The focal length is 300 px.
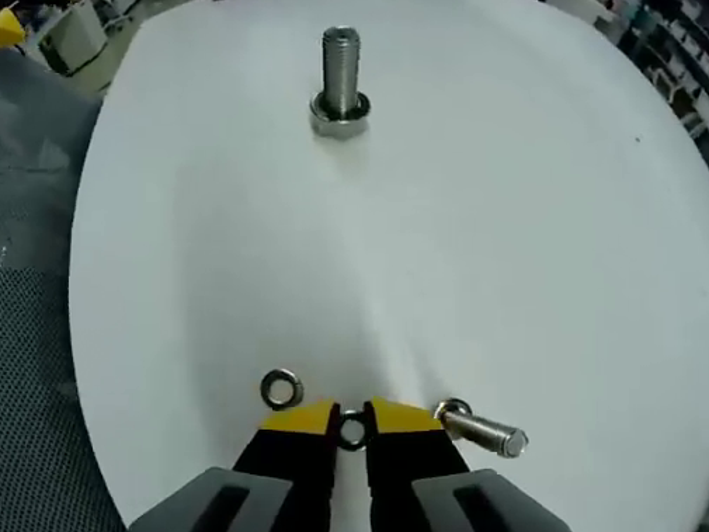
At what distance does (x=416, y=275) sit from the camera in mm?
143

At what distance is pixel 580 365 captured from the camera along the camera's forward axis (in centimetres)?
13.2

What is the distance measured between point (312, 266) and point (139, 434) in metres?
0.130

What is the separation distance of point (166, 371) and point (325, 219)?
0.113m

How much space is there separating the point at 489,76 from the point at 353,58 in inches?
6.66

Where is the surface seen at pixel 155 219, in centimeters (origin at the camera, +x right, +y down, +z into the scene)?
(-11.7, -2.8, 14.5)

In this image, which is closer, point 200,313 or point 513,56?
point 200,313

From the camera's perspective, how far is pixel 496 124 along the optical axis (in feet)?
0.616

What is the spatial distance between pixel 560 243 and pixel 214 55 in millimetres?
325

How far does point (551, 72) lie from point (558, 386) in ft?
1.127

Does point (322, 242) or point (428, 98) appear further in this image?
point (428, 98)

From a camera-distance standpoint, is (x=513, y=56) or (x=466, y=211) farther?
(x=513, y=56)

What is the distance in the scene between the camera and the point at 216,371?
121 mm

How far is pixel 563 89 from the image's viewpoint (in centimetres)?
23.0

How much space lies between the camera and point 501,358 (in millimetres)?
132

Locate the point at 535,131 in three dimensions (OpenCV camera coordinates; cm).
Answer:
(14.9, -11.0, 19.2)

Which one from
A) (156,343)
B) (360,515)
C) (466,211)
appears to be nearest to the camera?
(360,515)

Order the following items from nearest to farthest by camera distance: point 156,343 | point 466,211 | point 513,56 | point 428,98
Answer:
point 156,343, point 466,211, point 428,98, point 513,56

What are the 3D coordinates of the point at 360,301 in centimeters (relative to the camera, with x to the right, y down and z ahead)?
(0.3, 1.6, 13.7)

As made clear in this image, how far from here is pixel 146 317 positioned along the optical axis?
126mm

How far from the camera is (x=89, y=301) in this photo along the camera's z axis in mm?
125

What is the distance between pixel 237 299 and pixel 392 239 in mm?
82

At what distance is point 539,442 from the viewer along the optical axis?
117 mm
